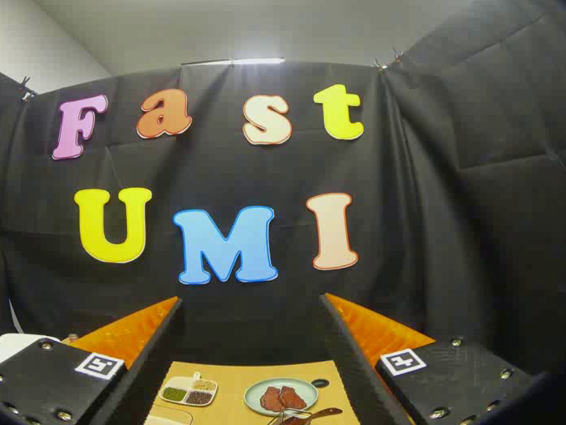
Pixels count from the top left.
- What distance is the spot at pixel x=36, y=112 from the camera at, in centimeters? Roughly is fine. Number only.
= 73
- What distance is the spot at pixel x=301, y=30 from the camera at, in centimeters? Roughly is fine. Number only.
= 210
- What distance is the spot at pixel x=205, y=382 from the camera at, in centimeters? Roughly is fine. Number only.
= 66
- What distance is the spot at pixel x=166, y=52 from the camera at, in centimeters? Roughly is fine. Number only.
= 219
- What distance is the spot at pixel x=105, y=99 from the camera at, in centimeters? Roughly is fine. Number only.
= 84
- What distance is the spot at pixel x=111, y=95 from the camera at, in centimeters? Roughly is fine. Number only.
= 86
